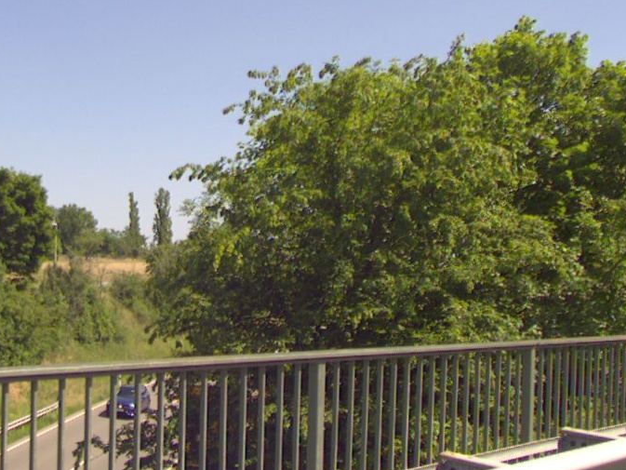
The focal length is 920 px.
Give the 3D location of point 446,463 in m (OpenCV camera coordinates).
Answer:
(1.49, 2.56, 11.20)

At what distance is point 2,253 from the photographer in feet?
202

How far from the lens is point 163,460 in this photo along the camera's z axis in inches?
600

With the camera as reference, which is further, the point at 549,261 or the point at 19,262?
the point at 19,262

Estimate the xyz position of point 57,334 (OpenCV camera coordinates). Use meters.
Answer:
(-19.38, 7.21, 67.89)

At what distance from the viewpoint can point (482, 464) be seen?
36.4ft

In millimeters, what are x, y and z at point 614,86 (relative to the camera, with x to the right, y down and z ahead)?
(5141, -2497, 18094)

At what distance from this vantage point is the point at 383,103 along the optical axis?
53.7 feet

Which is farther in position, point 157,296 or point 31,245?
point 31,245

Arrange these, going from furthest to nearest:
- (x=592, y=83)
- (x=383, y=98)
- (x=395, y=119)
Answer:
(x=592, y=83) > (x=383, y=98) > (x=395, y=119)

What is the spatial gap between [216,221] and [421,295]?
4.24 metres

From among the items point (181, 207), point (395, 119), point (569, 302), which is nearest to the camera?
point (395, 119)

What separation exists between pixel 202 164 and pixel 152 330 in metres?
2.95

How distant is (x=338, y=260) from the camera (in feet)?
49.5

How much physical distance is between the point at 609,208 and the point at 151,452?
27.4 feet

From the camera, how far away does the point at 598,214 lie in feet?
56.4

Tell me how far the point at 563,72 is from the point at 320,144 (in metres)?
5.31

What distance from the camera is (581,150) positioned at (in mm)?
16564

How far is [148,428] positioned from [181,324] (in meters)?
1.72

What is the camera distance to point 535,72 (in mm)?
17480

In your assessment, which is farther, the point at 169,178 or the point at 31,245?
the point at 31,245

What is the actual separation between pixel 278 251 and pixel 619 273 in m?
4.83

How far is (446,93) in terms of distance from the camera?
13.3m
